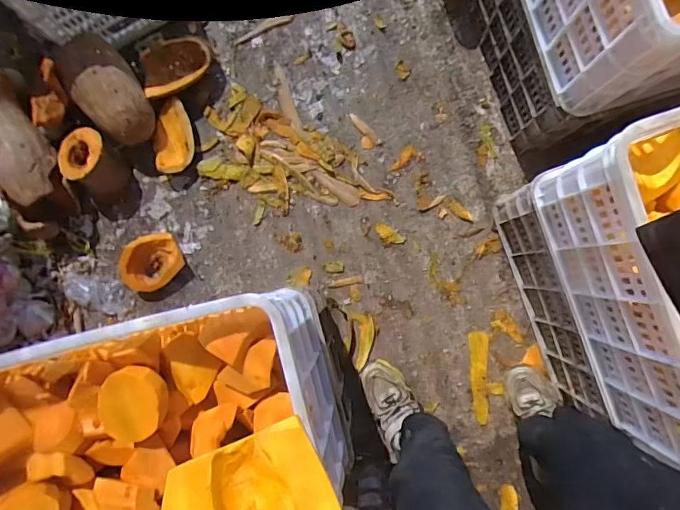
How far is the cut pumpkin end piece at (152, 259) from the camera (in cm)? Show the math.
Edge pixels: (118, 263), (186, 263)
Real size ≈ 15.9 cm
Apparent size = 186 - 118 = 68 px
Focal length ≈ 460 px
Depth = focal length * real size / apparent size = 460 * 15.9 / 68 = 107.6 cm
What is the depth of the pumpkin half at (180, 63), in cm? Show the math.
Edge pixels: (142, 68), (212, 56)
Real size ≈ 16.6 cm
Apparent size = sqrt((212 - 142)^2 + (68 - 56)^2) = 71 px
Depth = focal length * real size / apparent size = 460 * 16.6 / 71 = 107.5 cm
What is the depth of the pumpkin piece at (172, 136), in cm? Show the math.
Edge pixels: (171, 99), (177, 173)
Real size ≈ 17.7 cm
Apparent size = sqrt((177 - 171)^2 + (173 - 99)^2) = 74 px
Depth = focal length * real size / apparent size = 460 * 17.7 / 74 = 110.0 cm
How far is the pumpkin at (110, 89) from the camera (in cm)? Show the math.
Edge pixels: (74, 37), (137, 145)
Real size ≈ 28.6 cm
Apparent size = sqrt((137 - 74)^2 + (145 - 37)^2) = 125 px
Depth = focal length * real size / apparent size = 460 * 28.6 / 125 = 105.2 cm
